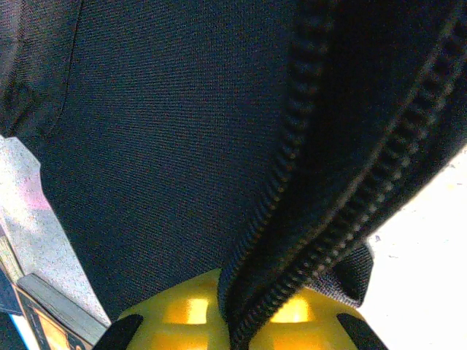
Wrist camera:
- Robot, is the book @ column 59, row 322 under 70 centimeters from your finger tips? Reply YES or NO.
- YES
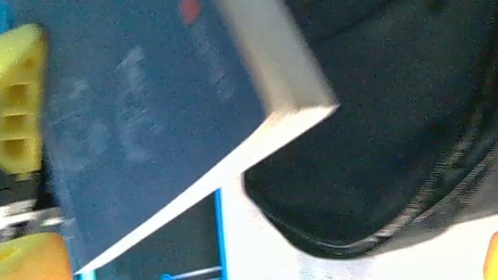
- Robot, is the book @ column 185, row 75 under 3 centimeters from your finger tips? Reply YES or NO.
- NO
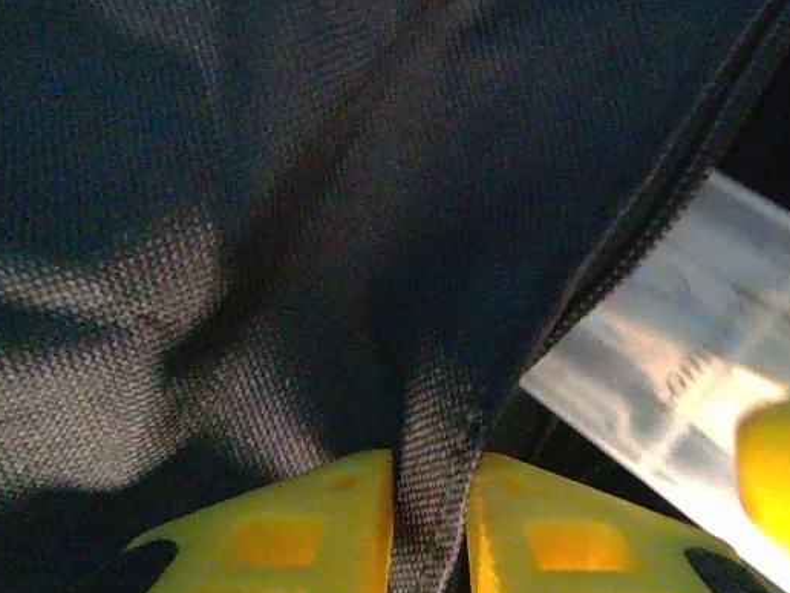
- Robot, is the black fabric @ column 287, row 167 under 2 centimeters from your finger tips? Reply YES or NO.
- NO
